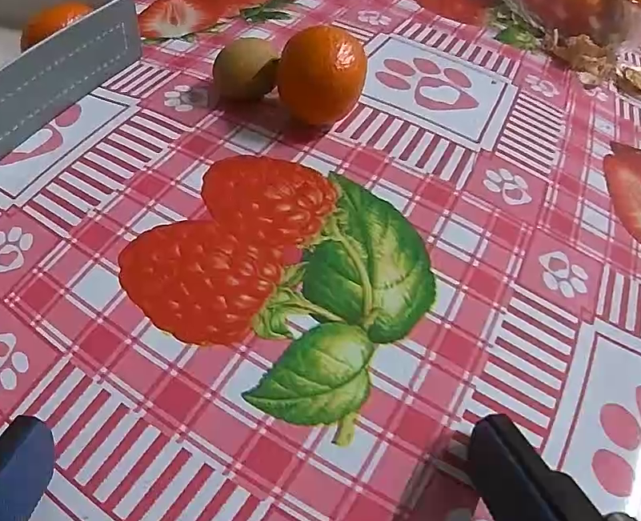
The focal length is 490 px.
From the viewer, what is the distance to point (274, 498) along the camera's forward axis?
10.2 centimetres

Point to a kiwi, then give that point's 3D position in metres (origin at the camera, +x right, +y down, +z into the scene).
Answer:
(245, 70), at (-0.027, -0.072, 0.174)

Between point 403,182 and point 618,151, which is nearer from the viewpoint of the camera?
point 403,182

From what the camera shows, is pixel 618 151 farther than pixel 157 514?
Yes

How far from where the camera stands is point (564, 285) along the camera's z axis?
14.8cm

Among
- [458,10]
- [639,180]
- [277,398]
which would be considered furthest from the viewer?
[458,10]

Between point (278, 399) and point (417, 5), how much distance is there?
254 mm

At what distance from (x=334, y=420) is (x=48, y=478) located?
0.071 metres

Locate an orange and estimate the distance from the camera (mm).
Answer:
(322, 74), 159 mm

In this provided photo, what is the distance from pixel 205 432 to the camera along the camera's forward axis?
0.110m

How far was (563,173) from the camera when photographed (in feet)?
0.602

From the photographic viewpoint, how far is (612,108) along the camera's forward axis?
0.228 m

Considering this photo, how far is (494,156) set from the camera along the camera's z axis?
18.4cm

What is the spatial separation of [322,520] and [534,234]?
0.117 meters

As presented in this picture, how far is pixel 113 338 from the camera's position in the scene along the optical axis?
122mm

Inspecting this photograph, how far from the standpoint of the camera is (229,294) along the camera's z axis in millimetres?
134

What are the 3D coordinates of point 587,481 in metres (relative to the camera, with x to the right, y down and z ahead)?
(0.074, 0.057, 0.109)

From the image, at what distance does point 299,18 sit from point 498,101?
0.111m

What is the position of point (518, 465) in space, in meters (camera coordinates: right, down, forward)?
(0.041, 0.040, 0.088)
